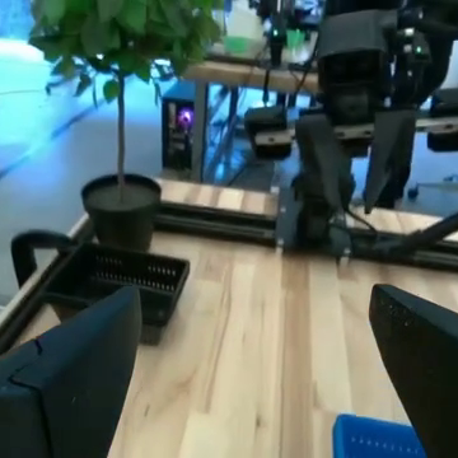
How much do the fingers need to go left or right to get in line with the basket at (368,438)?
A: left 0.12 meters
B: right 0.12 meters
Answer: B
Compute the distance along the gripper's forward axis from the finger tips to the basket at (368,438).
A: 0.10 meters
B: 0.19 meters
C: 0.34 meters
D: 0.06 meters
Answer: B
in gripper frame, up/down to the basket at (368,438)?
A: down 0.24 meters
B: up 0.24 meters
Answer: A
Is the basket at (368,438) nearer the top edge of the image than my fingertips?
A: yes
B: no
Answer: B
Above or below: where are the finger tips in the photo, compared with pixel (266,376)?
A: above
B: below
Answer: A
